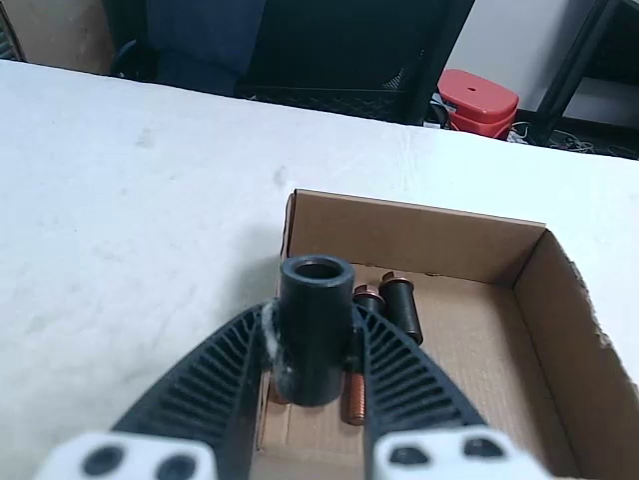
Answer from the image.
Which one's further back, the surface at column 402, row 364 or the surface at column 205, row 57?
the surface at column 205, row 57
Figure out the depth difference between the surface at column 603, row 106 and the closer surface at column 89, row 335
Use centimetres. Roughly is fine. Write numbers in words.
one hundred ninety-five centimetres
Find the real distance, not the image one, between the surface at column 402, row 364 and the surface at column 17, row 34. Use centimetres. Roughly is fine. Write numbers in words.
one hundred twenty-five centimetres
what is distance of the surface at column 345, row 234 to the camera
Use centimetres. Roughly is fine. Write numbers in words.
twenty-eight centimetres
closer one? the surface at column 17, row 34 / the surface at column 368, row 206
the surface at column 368, row 206
